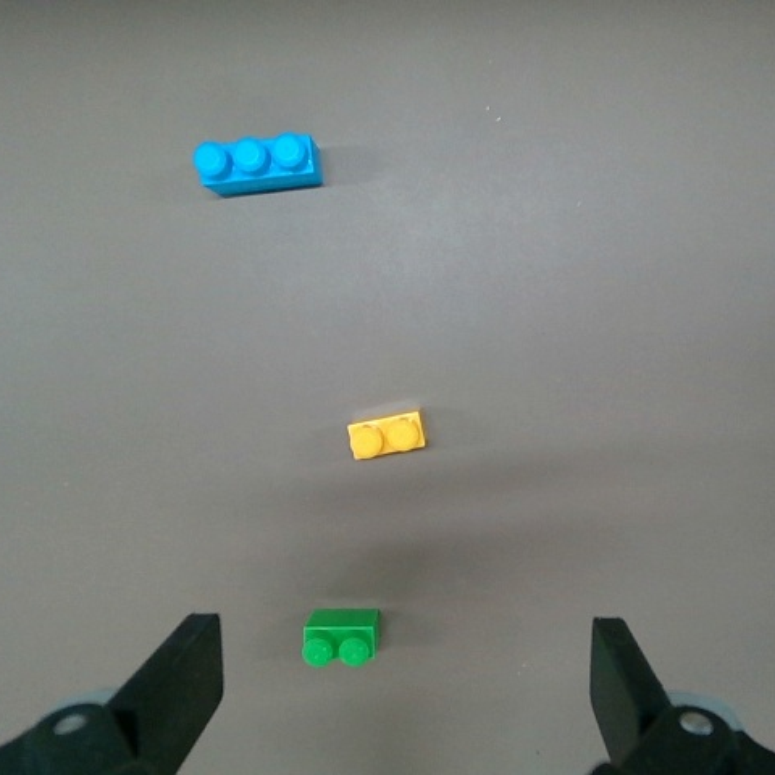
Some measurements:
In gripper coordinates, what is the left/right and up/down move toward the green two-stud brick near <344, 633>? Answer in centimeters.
Shift 8.4cm to the left and 18.7cm down.
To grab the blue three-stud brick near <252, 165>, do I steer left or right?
It's left for the blue three-stud brick near <252, 165>.
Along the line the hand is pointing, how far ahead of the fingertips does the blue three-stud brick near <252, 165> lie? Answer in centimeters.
Close to 35.8cm.
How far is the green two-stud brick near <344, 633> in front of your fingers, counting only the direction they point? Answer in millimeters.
382mm forward.
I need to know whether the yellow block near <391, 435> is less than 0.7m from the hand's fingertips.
Yes.
